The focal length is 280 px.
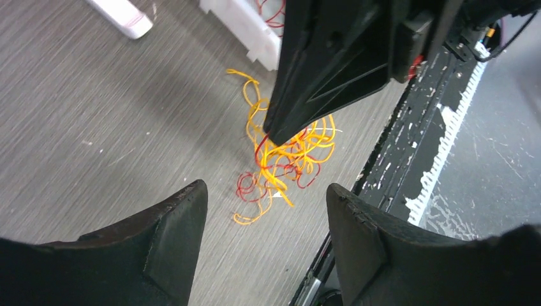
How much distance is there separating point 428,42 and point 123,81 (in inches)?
13.05

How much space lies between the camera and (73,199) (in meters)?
0.312

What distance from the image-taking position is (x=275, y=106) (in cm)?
16.2

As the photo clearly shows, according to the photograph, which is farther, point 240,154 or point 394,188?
point 394,188

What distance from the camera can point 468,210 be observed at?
50.1 cm

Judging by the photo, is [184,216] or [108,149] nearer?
[184,216]

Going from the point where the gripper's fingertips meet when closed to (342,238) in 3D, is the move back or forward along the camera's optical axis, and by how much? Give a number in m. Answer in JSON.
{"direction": "back", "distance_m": 0.035}

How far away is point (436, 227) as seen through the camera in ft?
1.554

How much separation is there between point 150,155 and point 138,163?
0.016 metres

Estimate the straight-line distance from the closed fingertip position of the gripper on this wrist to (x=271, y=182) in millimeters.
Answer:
241

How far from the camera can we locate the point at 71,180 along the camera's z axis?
31.3 cm

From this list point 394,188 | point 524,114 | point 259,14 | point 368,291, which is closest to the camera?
point 368,291

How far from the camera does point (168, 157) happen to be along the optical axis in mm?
348

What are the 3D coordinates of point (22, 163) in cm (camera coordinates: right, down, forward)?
(-27.2, 1.0, 29.9)

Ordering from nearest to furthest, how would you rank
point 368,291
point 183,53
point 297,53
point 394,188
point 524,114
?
point 368,291, point 297,53, point 183,53, point 394,188, point 524,114

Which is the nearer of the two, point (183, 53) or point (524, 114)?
point (183, 53)

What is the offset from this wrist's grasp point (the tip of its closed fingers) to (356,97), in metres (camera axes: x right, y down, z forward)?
(0.056, -0.053, 0.021)

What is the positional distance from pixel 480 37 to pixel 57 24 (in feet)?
2.322

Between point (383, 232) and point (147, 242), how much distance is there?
67mm

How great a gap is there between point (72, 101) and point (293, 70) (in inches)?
11.85

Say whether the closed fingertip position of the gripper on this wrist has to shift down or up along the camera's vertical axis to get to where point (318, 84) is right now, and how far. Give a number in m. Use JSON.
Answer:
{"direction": "up", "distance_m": 0.055}

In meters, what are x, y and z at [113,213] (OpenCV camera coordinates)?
(-0.185, 0.069, 0.324)

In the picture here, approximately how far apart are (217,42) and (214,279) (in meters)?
0.318

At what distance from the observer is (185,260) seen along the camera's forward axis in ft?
0.358

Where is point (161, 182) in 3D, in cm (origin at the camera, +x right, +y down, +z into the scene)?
(-13.6, 3.5, 34.3)

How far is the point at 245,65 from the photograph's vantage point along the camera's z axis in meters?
0.390

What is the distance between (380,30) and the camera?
12.6 cm
